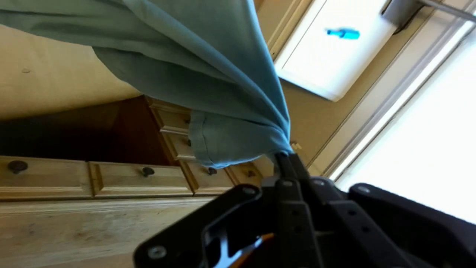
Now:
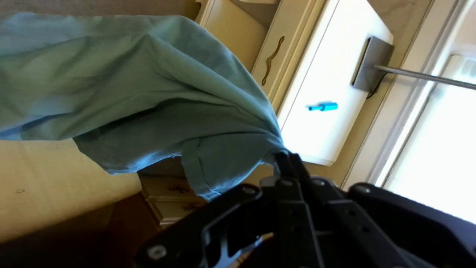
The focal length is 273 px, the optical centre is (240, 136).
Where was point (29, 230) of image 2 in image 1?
[36, 111]
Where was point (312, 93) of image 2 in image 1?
[335, 14]
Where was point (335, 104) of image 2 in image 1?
[357, 33]
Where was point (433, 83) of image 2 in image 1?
[470, 25]
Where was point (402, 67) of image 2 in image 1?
[443, 2]
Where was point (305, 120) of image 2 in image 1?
[320, 47]
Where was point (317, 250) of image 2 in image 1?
on the gripper
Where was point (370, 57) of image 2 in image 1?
out of view
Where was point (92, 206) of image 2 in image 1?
[95, 99]
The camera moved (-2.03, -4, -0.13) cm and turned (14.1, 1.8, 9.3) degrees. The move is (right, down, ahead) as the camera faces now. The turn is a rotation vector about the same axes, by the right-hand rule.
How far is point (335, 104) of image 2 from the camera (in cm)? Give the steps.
Match in image 1: (357, 33)
Lens distortion: small
Without the rotation = (357, 33) rotated by (-14.1, -1.8, -9.3) degrees = (328, 90)
Disparity in y = 90 − 104 = -14 px
Pixels from centre = 90 − 136 = -46 px
Depth = (focal length × move down − pixels from centre × move ahead) ÷ disparity = (273 × (-4) − (-46) × (-0.13)) ÷ (-14) = (-1092 − 5.98) ÷ (-14) = -1097.98 ÷ (-14) = 78.4 cm
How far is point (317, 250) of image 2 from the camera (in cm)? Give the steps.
Match in image 1: it moves with the camera, so can't triangulate
Depth ≈ 7.7 cm
